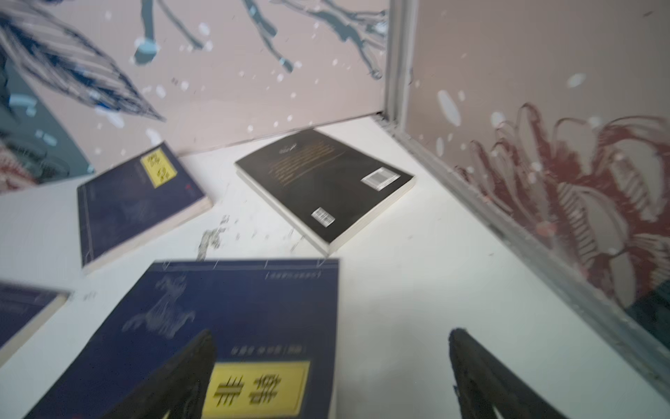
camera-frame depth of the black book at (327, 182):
29.3 cm
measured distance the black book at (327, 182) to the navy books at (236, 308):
16.4 cm
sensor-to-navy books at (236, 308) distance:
18.8 cm
